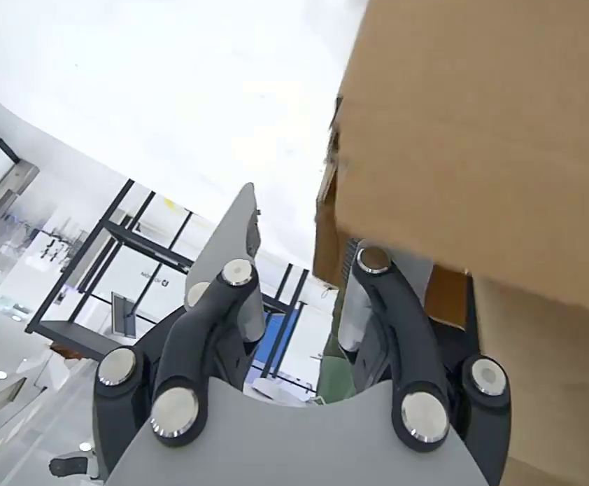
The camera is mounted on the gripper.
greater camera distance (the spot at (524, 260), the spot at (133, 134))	The spot at (133, 134).
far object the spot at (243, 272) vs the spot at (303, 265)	The spot at (303, 265).
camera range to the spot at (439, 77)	0.087 meters.
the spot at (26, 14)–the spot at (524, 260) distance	0.375 meters.
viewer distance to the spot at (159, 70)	0.251 meters.
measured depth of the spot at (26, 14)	0.246 meters.
